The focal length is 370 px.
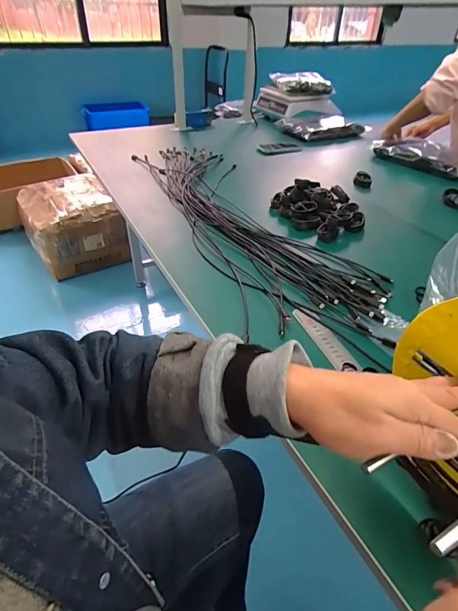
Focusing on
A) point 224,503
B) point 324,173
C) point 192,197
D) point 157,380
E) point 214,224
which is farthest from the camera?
point 324,173

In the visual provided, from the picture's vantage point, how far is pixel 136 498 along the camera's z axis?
0.524m

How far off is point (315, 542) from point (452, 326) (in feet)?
3.269

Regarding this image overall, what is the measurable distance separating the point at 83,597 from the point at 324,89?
192.9cm

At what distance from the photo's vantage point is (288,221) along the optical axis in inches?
34.94

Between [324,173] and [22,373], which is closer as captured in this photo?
[22,373]

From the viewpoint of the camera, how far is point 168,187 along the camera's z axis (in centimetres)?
107.8

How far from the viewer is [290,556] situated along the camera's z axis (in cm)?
102.9

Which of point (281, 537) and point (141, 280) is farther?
point (141, 280)

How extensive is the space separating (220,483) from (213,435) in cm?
32.3

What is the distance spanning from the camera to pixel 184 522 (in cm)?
50.5

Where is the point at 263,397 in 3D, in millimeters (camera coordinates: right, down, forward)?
(23, 62, 244)

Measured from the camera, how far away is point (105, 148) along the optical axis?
1.370 meters

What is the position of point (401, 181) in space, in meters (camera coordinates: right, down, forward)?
(0.593, -0.426, 1.258)

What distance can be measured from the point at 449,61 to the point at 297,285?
956 millimetres

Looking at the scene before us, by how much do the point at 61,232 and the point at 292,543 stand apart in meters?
1.738

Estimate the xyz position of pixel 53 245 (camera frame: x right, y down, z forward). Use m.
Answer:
(-0.915, -0.316, 1.910)

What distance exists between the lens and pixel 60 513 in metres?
0.202

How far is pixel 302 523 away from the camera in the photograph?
1.075m

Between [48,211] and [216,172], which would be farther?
[48,211]

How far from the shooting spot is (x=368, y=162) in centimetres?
135.9

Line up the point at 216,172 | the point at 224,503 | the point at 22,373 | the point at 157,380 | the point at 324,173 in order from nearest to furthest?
the point at 22,373
the point at 157,380
the point at 224,503
the point at 216,172
the point at 324,173
